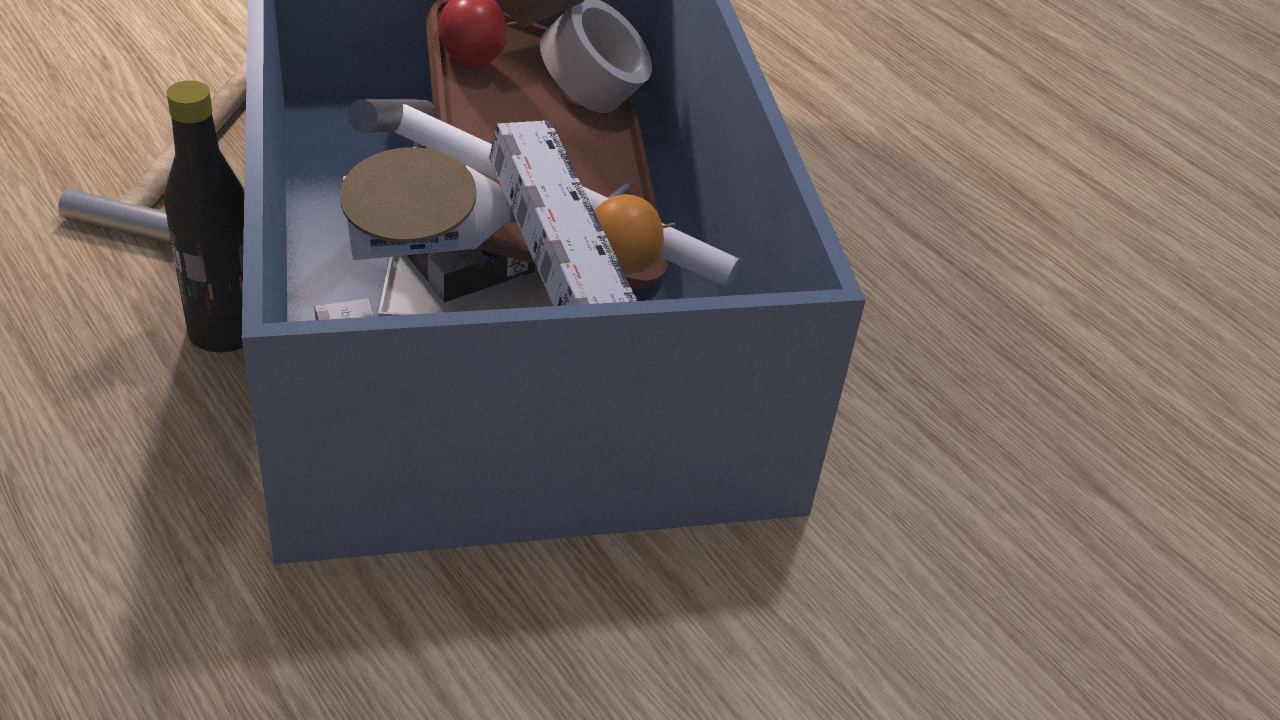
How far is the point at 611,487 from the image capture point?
1021mm

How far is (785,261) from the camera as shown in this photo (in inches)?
41.94

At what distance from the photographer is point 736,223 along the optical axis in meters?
1.193

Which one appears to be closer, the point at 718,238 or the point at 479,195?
the point at 479,195

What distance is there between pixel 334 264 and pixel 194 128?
24.1 cm

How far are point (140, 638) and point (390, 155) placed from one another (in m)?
0.405

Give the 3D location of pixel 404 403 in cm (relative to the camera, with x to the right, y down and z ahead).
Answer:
(-15.4, 2.8, 92.4)

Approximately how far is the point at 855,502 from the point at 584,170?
410 millimetres

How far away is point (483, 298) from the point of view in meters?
1.229

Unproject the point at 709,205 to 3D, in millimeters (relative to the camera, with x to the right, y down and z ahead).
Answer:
(63, -140, 1279)

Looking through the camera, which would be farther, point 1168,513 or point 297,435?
point 1168,513

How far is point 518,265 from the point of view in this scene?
124.2 centimetres

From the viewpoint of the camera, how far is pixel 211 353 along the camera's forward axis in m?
1.159

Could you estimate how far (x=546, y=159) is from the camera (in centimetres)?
109.3

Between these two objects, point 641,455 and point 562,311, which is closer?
point 562,311

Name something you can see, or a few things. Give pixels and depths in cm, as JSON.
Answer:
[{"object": "bottle", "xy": [204, 223], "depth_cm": 107.0}, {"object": "hammer", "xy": [150, 184], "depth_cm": 127.5}]

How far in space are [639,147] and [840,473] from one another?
40.2 centimetres

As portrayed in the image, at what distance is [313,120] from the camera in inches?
55.28
